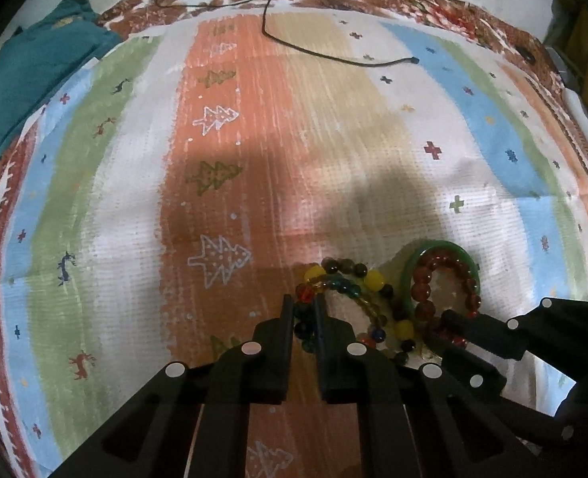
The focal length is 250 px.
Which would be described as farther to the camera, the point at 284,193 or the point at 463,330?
the point at 284,193

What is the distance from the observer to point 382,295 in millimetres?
151

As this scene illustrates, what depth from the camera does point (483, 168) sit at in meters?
0.188

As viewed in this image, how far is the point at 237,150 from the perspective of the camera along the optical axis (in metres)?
0.180

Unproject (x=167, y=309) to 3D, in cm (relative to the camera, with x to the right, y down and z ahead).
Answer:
(-8.1, 4.4, 13.7)

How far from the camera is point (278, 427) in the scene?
0.377 ft

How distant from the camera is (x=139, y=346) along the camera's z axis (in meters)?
0.127

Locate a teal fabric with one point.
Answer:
[39,67]

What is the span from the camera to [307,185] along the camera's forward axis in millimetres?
172

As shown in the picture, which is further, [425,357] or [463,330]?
[425,357]

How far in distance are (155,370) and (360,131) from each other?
239 mm

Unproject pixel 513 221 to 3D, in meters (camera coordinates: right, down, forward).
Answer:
(0.212, -0.018, 0.167)

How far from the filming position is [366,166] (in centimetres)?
18.0

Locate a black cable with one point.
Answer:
[337,59]

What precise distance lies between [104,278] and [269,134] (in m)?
0.171

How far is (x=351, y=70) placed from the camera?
225 millimetres

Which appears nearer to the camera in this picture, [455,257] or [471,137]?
[455,257]

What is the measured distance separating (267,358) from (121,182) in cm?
18.4

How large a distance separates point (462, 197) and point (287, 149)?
15.4 cm
